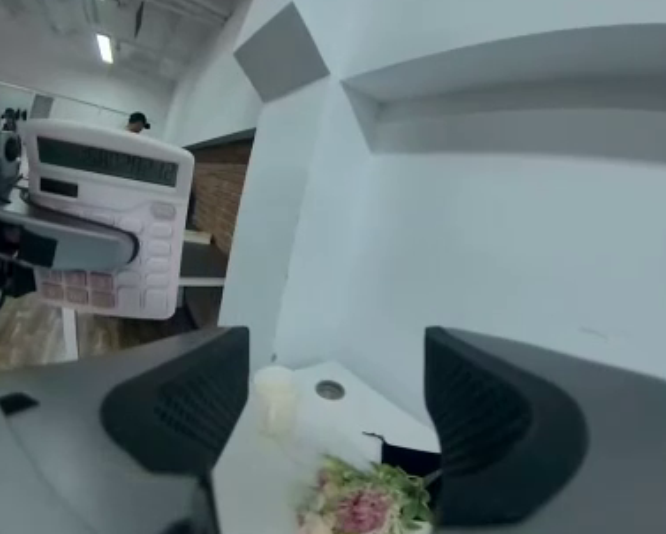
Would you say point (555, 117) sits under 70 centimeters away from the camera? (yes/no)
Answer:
yes
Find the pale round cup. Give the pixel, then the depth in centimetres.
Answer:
(274, 398), 43.9 centimeters
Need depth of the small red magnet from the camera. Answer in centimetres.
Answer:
This image doesn't seem to have a small red magnet in it.
